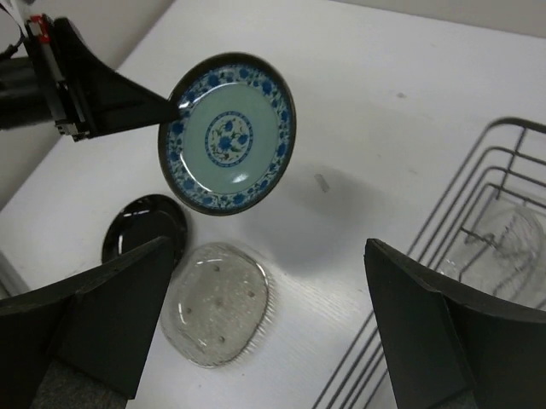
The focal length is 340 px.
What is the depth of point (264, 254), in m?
0.439
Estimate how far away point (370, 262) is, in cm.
13.8
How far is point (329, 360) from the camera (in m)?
0.365
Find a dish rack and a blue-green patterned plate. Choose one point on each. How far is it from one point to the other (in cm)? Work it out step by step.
Dish rack: at (501, 174), depth: about 38.4 cm
Blue-green patterned plate: at (224, 155), depth: about 32.3 cm
Gap in the image plane: about 30.9 cm
Depth gap = 38.4 - 32.3 = 6.1 cm
Total distance = sqrt(gap in the image plane^2 + depth gap^2) = sqrt(30.9^2 + 6.1^2) = 31.5 cm
